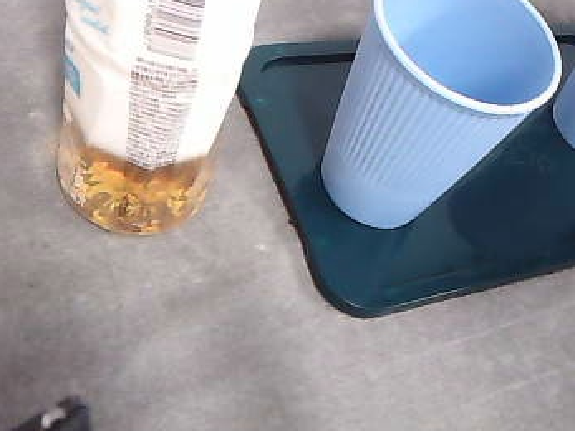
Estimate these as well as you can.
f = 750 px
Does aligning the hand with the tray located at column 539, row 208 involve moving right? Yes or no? yes
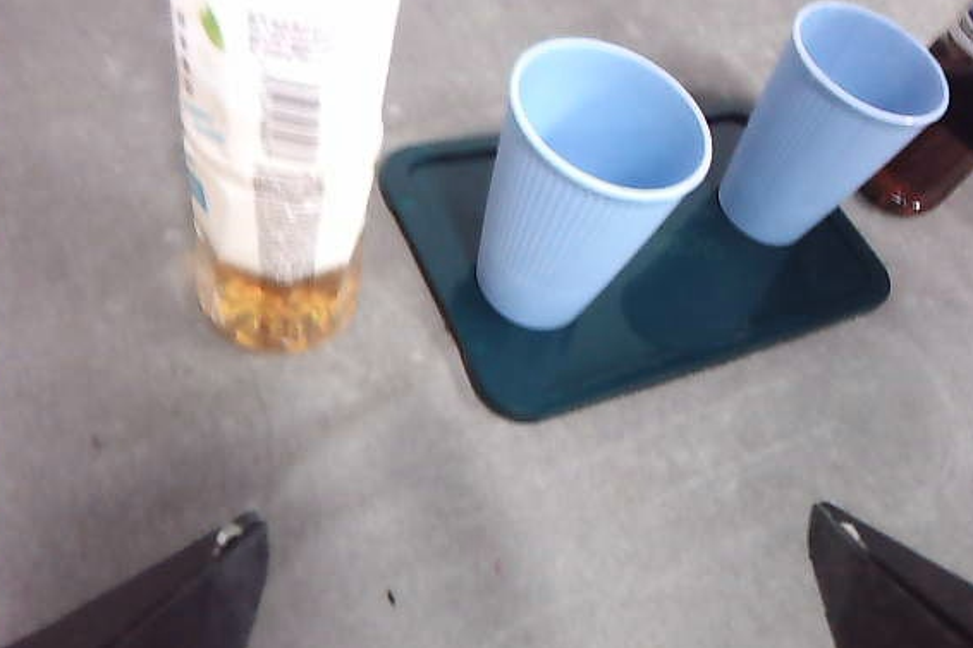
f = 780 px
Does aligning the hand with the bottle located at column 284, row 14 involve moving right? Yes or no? no
